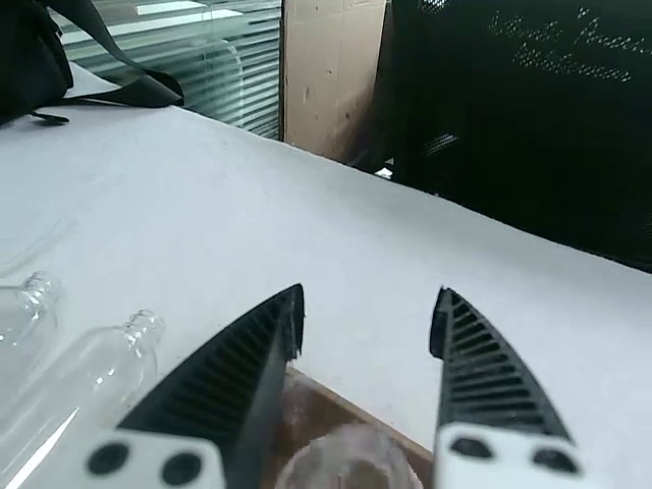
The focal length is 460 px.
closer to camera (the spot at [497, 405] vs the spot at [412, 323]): The spot at [497, 405].
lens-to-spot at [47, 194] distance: 369 millimetres.
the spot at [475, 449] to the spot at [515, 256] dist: 318 millimetres.
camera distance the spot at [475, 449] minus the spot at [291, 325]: -52 millimetres.
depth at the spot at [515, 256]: 371 millimetres.
